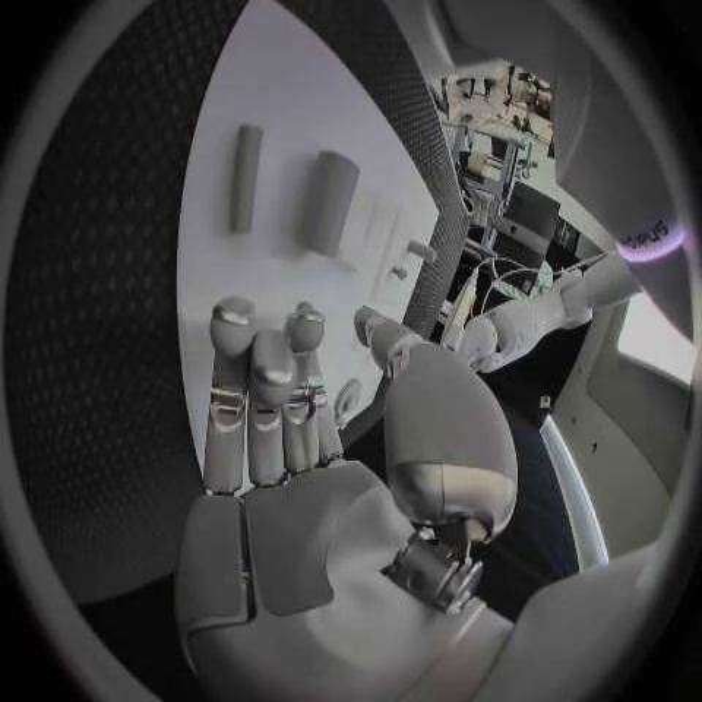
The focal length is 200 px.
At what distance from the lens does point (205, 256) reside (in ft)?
0.324

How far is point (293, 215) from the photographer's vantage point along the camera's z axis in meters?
0.131

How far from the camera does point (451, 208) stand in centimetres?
37.1

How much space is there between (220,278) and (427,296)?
48.0 cm

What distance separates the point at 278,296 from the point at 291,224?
0.048 meters

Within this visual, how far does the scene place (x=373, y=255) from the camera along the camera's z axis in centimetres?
22.6

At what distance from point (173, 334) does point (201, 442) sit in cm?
9.4

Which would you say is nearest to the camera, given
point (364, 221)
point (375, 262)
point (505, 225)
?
point (364, 221)

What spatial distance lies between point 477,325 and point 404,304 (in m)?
0.184

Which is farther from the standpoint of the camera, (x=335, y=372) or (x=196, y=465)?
(x=335, y=372)

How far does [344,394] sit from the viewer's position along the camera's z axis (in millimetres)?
310

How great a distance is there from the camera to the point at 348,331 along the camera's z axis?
257mm

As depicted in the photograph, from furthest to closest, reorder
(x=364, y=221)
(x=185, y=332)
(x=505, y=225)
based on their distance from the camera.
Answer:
(x=505, y=225)
(x=364, y=221)
(x=185, y=332)

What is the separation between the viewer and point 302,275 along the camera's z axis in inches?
6.42

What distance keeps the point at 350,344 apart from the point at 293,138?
0.211 metres

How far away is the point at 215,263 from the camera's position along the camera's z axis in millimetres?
106

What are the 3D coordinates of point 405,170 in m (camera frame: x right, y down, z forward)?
(0.073, -0.179, 0.197)

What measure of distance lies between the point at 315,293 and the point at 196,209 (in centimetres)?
11.8

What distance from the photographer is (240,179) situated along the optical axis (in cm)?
8.2

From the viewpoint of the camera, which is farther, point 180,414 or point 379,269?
point 379,269

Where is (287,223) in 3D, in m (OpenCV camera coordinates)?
(-0.044, -0.076, 0.130)

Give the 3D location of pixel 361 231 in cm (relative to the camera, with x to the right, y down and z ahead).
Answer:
(1.6, -10.0, 19.2)

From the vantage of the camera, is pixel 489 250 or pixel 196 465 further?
pixel 489 250
